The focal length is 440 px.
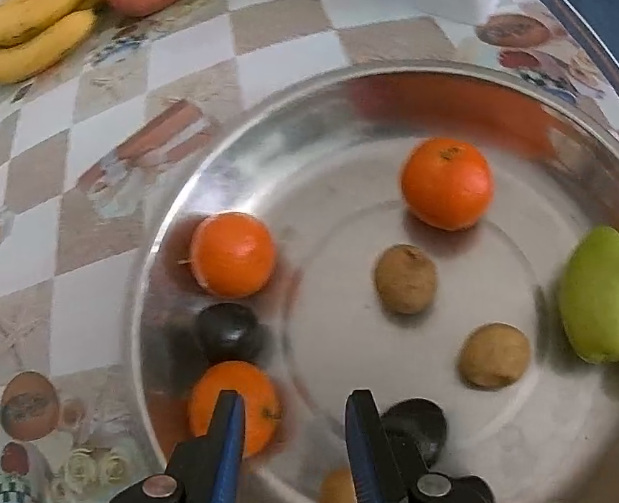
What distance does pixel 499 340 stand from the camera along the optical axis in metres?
0.146

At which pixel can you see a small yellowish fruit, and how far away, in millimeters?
[340,496], 137 millimeters

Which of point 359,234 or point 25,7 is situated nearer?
point 359,234

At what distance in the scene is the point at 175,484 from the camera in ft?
0.240

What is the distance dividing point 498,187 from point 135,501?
190 millimetres

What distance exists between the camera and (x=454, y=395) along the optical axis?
0.161 metres

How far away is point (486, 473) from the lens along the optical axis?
0.476ft

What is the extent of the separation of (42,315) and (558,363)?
26.7cm

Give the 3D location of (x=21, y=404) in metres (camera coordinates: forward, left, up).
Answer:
(0.200, 0.164, -0.084)

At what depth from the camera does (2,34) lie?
0.304m

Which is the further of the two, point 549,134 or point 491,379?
point 549,134

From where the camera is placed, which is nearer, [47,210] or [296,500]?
[296,500]

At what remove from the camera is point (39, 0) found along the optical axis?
29.5 centimetres

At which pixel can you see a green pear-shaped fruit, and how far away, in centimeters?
(604, 297), 13.2 centimeters

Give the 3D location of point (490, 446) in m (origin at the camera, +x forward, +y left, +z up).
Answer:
(0.149, -0.071, -0.074)

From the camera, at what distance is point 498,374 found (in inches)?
5.64

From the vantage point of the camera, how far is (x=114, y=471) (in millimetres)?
175

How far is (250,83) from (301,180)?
0.086 meters

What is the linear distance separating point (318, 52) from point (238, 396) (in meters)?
0.218
